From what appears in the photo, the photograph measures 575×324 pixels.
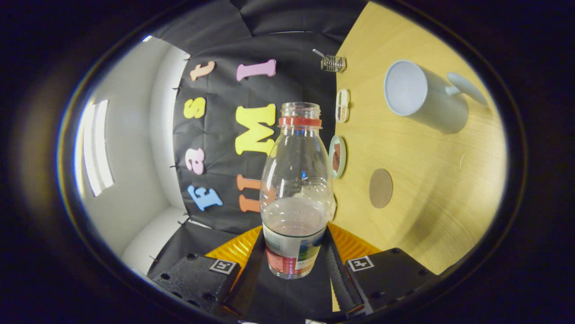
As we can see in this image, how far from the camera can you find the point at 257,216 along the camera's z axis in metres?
1.065

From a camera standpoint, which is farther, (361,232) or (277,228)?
(361,232)

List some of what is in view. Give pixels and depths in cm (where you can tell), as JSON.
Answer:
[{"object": "white handled cup", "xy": [424, 96]}, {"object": "round brown coaster", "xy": [381, 188], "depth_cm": 28.5}, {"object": "yellow wooden table", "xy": [431, 189]}]

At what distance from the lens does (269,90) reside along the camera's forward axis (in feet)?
2.662

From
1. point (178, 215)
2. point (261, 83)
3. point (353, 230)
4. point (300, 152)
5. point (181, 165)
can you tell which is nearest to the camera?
point (300, 152)

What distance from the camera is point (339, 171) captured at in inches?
21.84

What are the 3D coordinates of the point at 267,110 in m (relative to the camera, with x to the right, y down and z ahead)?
(-0.150, -0.409, 0.853)

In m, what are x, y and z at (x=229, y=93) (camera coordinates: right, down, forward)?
(-0.455, -0.620, 0.882)

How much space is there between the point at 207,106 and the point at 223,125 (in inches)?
10.87

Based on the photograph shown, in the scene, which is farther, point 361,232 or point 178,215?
point 178,215

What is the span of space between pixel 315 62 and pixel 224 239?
5.513 feet

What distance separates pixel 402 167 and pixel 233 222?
50.78 inches

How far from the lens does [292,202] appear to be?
0.308ft

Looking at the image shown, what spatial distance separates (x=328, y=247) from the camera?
9.9 cm

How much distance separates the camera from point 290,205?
0.309 feet

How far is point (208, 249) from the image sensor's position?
3.015ft

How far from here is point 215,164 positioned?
106.7 cm

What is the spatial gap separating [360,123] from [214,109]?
103.3 cm
